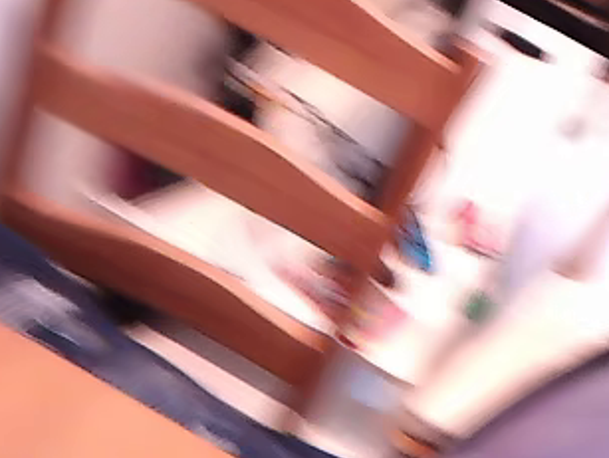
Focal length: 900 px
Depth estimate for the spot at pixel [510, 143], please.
About 1.598 m
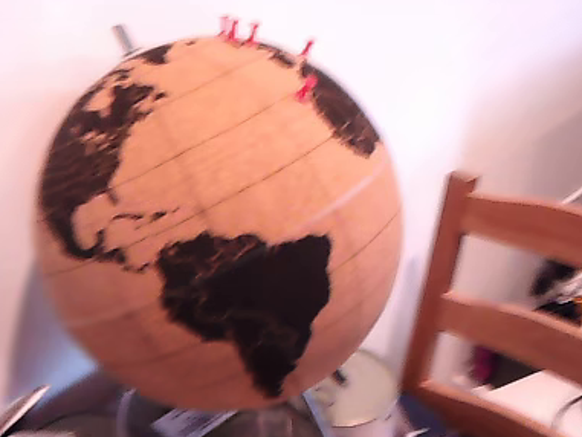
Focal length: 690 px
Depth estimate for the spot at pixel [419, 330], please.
About 0.886 m
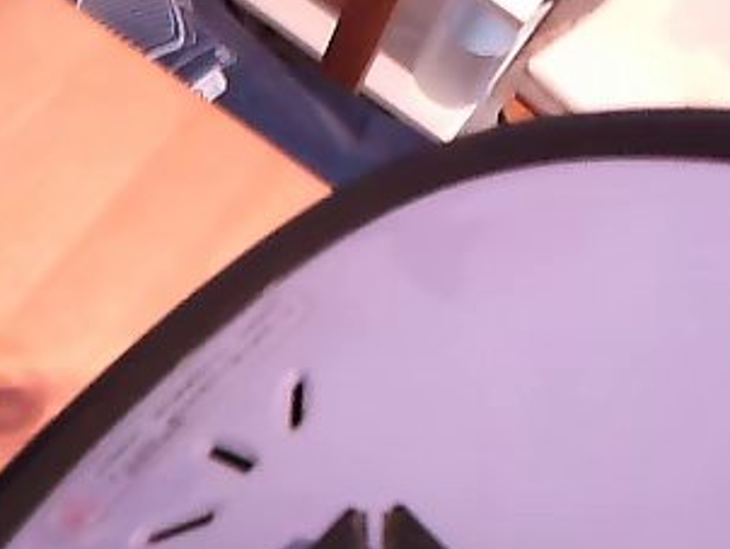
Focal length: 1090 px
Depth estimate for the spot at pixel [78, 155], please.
About 0.432 m
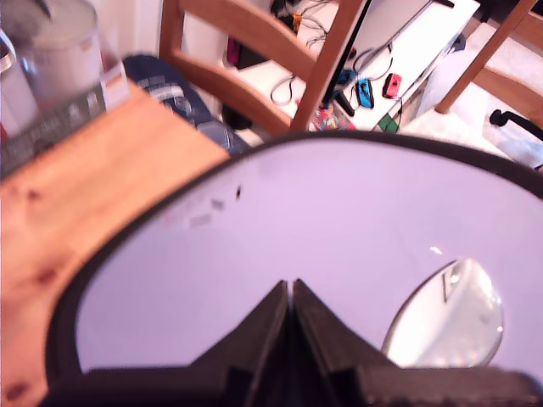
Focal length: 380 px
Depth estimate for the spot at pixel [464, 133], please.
About 1.071 m
